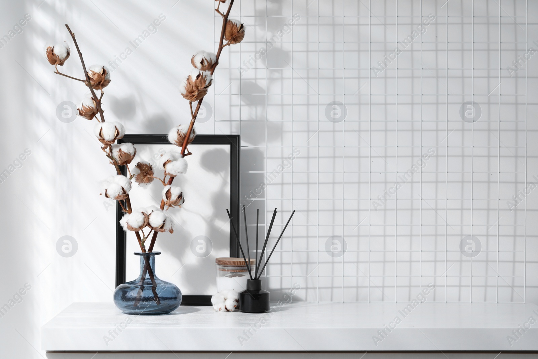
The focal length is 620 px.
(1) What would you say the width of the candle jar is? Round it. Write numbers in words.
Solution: Ten centimetres
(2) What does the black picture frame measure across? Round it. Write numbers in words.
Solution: Thirty-six centimetres
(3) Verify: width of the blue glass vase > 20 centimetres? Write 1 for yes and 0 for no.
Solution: 0
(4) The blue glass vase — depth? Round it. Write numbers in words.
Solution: One hundred forty-four centimetres
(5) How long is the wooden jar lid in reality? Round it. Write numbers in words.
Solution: Ten centimetres
